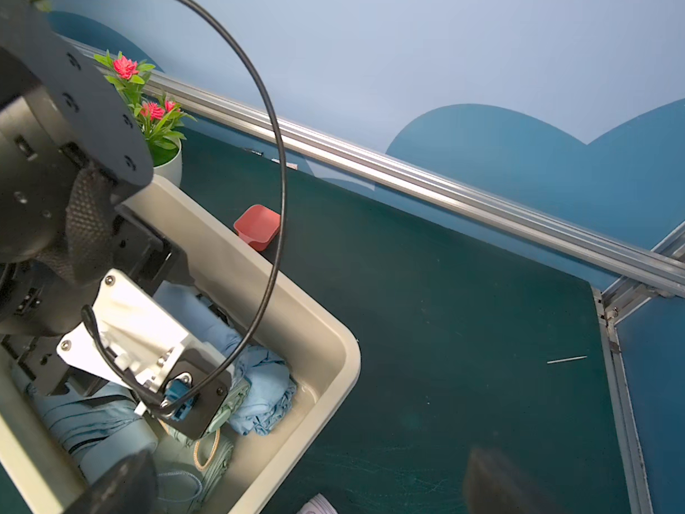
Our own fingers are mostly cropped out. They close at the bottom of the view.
Input: Find the left/right offset of the storage box at column 300, row 331 relative to the tips of the gripper. Measure in centimeters.
Output: left: 1.1 centimeters
Input: Tell me how much farther the gripper must advance to line up with the storage box at column 300, row 331. Measure in centimeters.
Output: 22.6 centimeters
